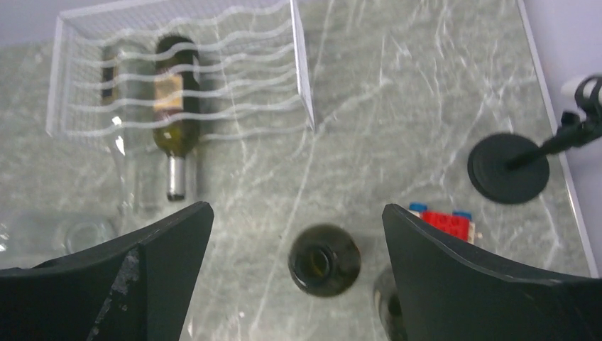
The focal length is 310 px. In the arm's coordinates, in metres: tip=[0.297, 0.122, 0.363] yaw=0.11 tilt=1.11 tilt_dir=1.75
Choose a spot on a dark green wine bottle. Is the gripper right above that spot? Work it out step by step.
Dark green wine bottle: pixel (324, 259)
Where the gripper would land: (325, 226)
Error right in the image ≈ 0.009 m
Error up in the image ≈ -0.027 m
Image right, in the arm's axes = (cos(yaw), sin(yaw)) = (cos(0.11), sin(0.11)) = (0.994, 0.110)
Image up, in the arm's axes = (-sin(yaw), cos(yaw)) = (-0.110, 0.994)
Move = error right × image right + error up × image up = 0.009 × (0.994, 0.110) + (-0.027) × (-0.110, 0.994) = (0.012, -0.026) m
Goal = tip + move = (0.297, 0.122) + (0.012, -0.026) = (0.309, 0.096) m
Length of the move = √(0.012² + (-0.026)²) = 0.029 m
Lined up (within 0.02 m)? 0.029 ≥ 0.02, so no
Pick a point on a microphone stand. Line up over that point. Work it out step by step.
Microphone stand: pixel (508, 166)
Where the gripper would land: (325, 226)
Error right in the image ≈ 0.268 m
Error up in the image ≈ 0.097 m
Image right, in the arm's axes = (cos(yaw), sin(yaw)) = (cos(0.11), sin(0.11)) = (0.994, 0.110)
Image up, in the arm's axes = (-sin(yaw), cos(yaw)) = (-0.110, 0.994)
Move = error right × image right + error up × image up = 0.268 × (0.994, 0.110) + 0.097 × (-0.110, 0.994) = (0.256, 0.126) m
Goal = tip + move = (0.297, 0.122) + (0.256, 0.126) = (0.553, 0.248) m
Length of the move = √(0.256² + 0.126²) = 0.285 m
Lined up before moving (within 0.02 m)? 0.285 ≥ 0.02, so no
